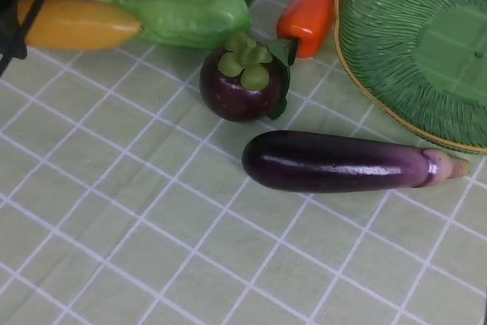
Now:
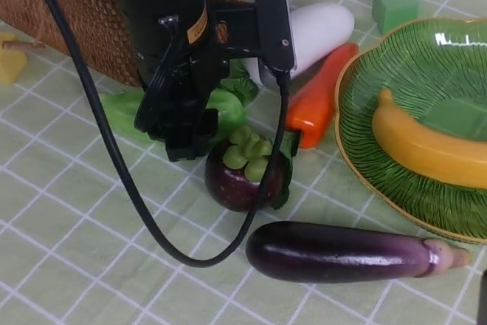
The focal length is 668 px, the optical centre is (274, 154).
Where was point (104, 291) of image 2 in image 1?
[99, 199]
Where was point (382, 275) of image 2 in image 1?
[380, 185]
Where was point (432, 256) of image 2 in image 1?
[431, 166]
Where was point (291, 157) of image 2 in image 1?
[288, 66]
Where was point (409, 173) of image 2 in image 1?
[410, 84]
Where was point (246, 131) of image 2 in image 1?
[243, 37]
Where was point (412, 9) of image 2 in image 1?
out of view
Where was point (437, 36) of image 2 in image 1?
out of view
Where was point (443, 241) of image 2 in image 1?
[442, 151]
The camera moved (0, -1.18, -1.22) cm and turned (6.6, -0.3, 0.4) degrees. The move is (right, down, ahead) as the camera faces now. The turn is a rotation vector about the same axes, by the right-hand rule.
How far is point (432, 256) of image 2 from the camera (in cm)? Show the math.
In image 1: (431, 166)
Lens distortion: small
Without the rotation = (431, 166) rotated by (-6.6, 0.3, -0.4) degrees = (436, 242)
Parallax in y = 242 - 256 = -14 px
Pixels from centre = 242 - 154 = 88 px
Depth = (focal length × move down - pixels from centre × move ahead) / parallax = (668 × (-1.18) - 88 × (-1.22)) / (-14) = (-788.24 - (-107.36)) / (-14) = -680.88 / (-14) = 48.6 cm
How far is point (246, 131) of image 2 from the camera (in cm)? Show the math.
In image 1: (243, 37)
Lens distortion: small
Without the rotation = (243, 37) rotated by (-6.6, 0.3, -0.4) degrees = (246, 115)
Parallax in y = 115 - 131 = -16 px
Pixels from centre = 115 - 154 = -39 px
Depth = (focal length × move down - pixels from centre × move ahead) / parallax = (668 × (-1.18) - (-39) × (-1.22)) / (-16) = (-788.24 - 47.58) / (-16) = -835.82 / (-16) = 52.2 cm
